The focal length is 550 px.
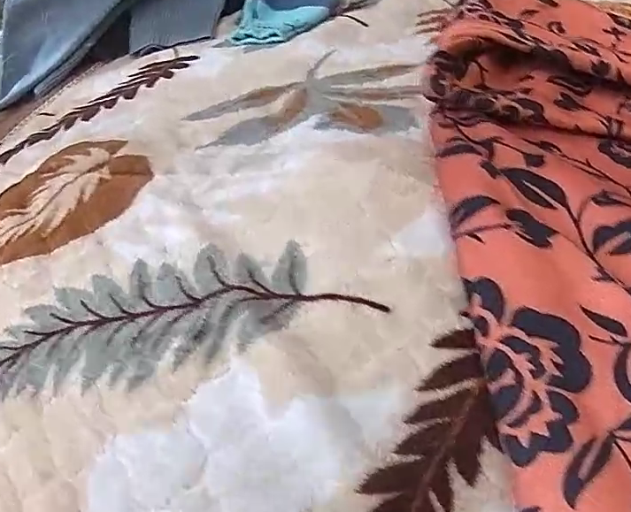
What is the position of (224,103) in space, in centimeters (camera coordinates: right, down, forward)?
(-6.3, -10.8, 36.6)

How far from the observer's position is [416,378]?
17.4cm

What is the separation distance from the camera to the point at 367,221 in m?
0.229

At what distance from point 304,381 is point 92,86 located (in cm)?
41.6

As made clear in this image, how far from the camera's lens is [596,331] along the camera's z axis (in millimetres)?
163

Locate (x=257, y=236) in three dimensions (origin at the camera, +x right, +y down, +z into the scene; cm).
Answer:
(-2.5, -0.9, 23.9)

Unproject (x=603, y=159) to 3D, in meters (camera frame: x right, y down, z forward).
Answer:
(0.148, -0.059, 0.258)

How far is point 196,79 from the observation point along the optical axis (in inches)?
16.63

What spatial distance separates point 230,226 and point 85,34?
0.383 metres

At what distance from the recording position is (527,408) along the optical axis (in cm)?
14.9

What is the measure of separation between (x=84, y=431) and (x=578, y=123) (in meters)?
0.286

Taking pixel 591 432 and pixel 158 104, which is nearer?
pixel 591 432

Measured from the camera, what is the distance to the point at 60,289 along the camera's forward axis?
24.6 centimetres

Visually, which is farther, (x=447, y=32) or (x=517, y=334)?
(x=447, y=32)

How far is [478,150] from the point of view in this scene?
251 mm

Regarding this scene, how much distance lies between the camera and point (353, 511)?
150 millimetres

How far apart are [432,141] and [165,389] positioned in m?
0.170

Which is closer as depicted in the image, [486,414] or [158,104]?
[486,414]

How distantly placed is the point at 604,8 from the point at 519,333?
15.59 inches

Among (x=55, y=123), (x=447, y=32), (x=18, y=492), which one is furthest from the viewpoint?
(x=55, y=123)

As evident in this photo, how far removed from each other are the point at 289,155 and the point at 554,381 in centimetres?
18.0

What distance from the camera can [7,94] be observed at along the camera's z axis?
54.5 centimetres

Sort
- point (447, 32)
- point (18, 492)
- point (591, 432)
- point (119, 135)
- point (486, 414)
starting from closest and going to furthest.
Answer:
point (591, 432) < point (486, 414) < point (18, 492) < point (447, 32) < point (119, 135)
